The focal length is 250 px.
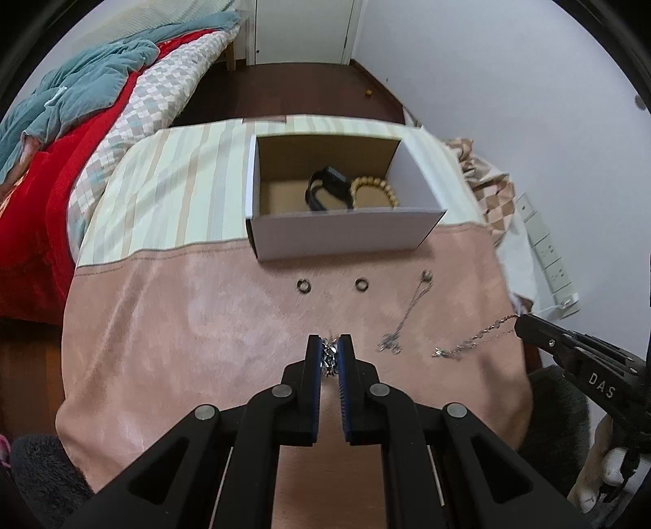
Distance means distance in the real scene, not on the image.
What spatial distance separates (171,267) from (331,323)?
17.6cm

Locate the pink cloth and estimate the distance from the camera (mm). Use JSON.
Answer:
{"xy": [195, 318], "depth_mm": 210}

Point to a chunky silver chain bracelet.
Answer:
(328, 358)

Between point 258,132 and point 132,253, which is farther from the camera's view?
point 258,132

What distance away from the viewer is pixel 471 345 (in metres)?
0.24

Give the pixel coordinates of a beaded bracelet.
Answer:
[374, 189]

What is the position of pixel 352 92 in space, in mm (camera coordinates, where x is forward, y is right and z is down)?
(1385, 177, -1269)

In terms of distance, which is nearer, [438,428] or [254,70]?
[438,428]

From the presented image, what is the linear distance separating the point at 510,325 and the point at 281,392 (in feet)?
1.01

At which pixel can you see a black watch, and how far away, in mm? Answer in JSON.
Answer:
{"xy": [328, 185], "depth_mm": 287}

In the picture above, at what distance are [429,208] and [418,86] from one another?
134.8cm

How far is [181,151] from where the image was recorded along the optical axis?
0.999 feet

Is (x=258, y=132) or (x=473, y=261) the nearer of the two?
(x=473, y=261)

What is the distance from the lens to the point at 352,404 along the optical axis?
7.6 cm

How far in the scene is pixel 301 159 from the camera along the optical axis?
0.27 m

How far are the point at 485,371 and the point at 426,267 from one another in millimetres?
140

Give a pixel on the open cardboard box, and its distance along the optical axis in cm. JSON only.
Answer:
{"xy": [341, 236], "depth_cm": 22.9}

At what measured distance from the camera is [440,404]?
205 millimetres

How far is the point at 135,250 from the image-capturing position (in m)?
0.23

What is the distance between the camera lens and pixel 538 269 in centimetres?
63.0

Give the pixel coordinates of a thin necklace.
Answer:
(472,339)

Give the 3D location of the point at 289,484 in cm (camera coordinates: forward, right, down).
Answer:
(15.7, -3.3, 17.8)

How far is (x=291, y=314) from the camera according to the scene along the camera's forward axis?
0.744 feet
